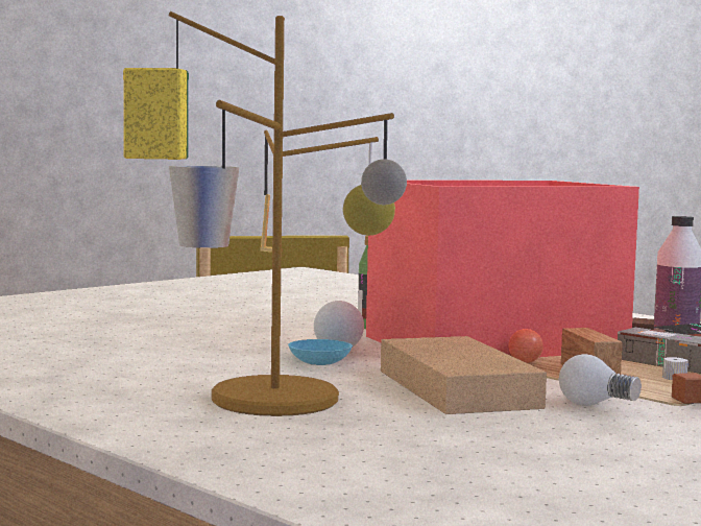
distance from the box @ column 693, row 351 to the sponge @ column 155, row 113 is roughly 0.70 m
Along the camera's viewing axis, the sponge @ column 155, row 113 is 1.13 m out.
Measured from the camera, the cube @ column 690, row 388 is 1.16 m away.
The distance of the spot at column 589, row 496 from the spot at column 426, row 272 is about 0.53 m.
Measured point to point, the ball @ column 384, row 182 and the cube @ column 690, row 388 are 0.43 m apart.
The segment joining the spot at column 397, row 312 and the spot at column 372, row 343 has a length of 0.08 m.
